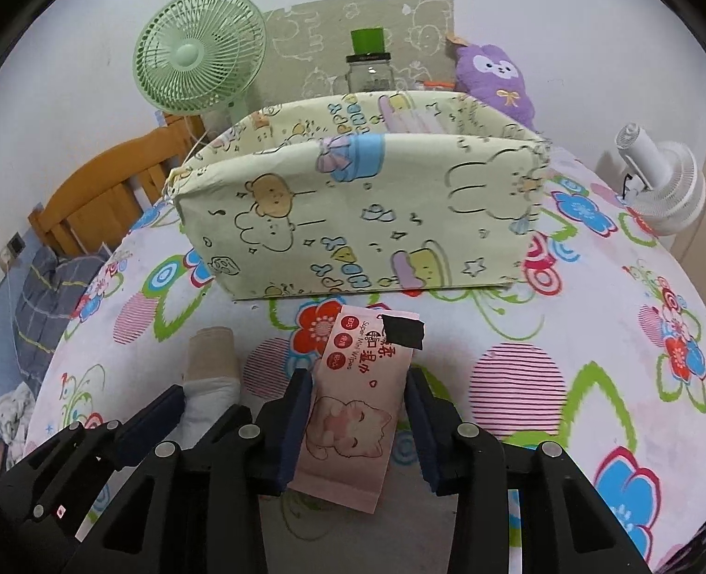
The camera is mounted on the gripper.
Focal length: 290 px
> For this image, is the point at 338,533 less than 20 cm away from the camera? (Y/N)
Y.
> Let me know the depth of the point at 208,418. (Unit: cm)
Somewhere near 11.4 cm.
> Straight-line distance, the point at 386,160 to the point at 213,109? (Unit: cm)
Close to 39.3 cm.
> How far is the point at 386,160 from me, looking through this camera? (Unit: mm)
Approximately 109 mm.
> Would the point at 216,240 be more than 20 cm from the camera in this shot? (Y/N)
N.
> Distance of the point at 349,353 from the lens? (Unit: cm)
Looks like 12.4 cm.
